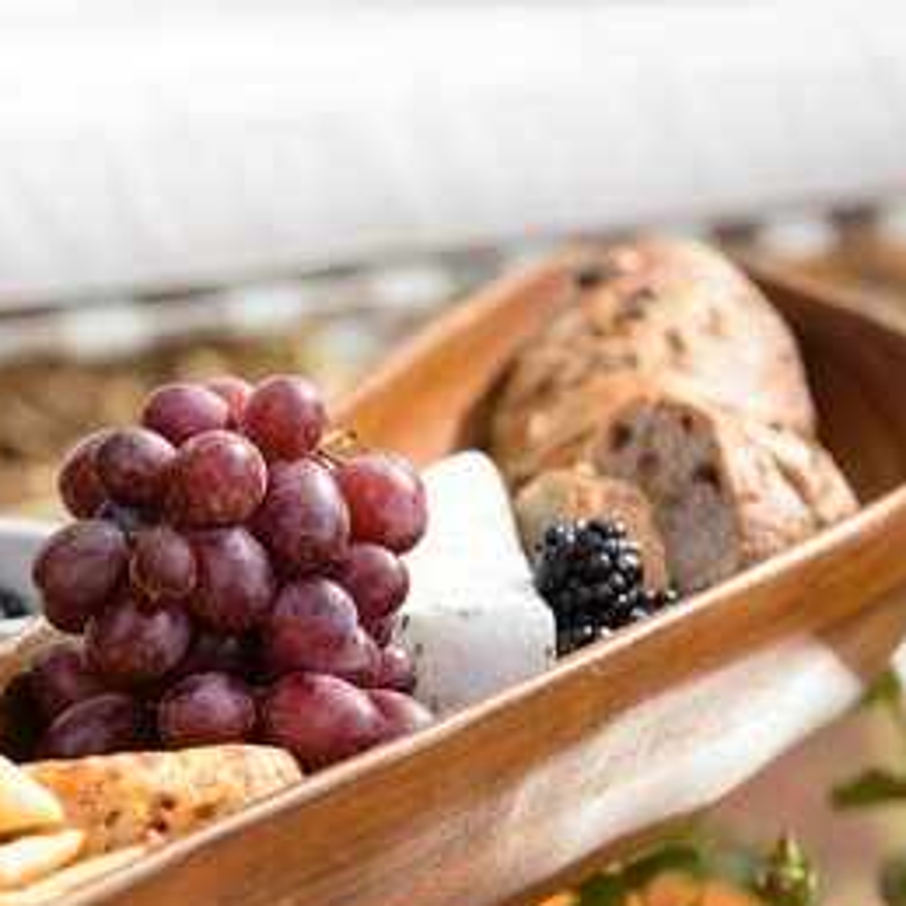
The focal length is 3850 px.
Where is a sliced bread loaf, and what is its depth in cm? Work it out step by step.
Position in the image: (648, 355)
Edges: (498, 404), (778, 316)
Apparent span = √((778 − 498)² + (404 − 316)²) = 294 px
Actual span ≈ 8.4 cm
Distance from the camera = focal length × actual span ÷ apparent span = 3850 × 8.4 ÷ 294 = 110.0 cm
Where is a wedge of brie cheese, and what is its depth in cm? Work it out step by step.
Position in the image: (470, 592)
Edges: (466, 453), (473, 701)
Apparent span = √((473 − 466)² + (701 − 453)²) = 248 px
Actual span ≈ 5.9 cm
Distance from the camera = focal length × actual span ÷ apparent span = 3850 × 5.9 ÷ 248 = 91.6 cm
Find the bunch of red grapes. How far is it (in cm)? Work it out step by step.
Position in the image: (229, 582)
Edges: (33, 694), (418, 477)
Apparent span = √((418 − 33)² + (694 − 477)²) = 442 px
Actual span ≈ 10.1 cm
Distance from the camera = focal length × actual span ÷ apparent span = 3850 × 10.1 ÷ 442 = 88.0 cm
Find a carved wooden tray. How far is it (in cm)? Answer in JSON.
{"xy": [271, 862], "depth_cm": 80.1}
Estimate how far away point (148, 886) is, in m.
0.775
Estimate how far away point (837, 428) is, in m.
1.125
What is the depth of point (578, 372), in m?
1.088
